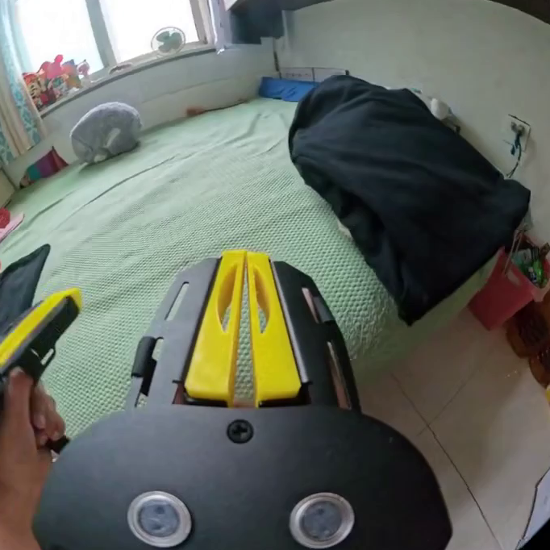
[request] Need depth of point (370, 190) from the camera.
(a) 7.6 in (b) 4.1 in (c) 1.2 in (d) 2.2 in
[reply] a
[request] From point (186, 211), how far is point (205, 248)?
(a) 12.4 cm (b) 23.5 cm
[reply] a
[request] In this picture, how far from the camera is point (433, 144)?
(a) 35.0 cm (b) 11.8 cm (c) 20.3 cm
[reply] c
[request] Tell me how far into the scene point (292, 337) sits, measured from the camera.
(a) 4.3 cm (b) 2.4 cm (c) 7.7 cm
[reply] c
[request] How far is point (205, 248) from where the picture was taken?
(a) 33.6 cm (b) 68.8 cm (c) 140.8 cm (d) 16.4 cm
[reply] a
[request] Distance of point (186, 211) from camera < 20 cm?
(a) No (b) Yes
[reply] a
